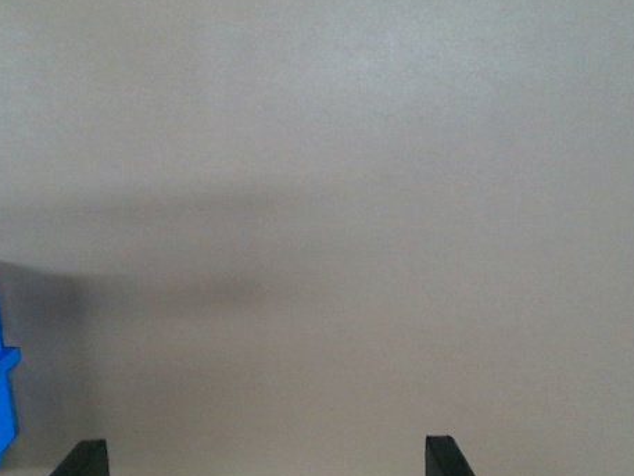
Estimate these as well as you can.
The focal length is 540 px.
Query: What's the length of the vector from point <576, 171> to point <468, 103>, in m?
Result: I get 0.145 m.
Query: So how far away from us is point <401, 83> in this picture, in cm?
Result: Roughly 58.0 cm.
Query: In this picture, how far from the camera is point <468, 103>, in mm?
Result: Depth: 585 mm.
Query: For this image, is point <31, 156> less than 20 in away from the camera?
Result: no
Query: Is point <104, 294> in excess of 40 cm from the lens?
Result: yes
